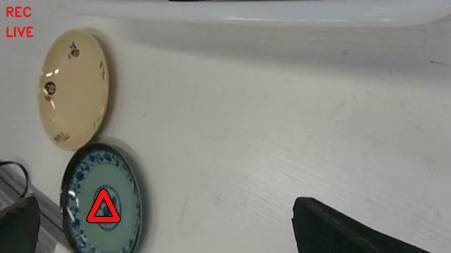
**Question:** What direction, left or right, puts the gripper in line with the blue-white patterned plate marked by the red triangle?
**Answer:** left

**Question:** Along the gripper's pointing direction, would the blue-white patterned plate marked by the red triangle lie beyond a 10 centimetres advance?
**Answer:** Yes.

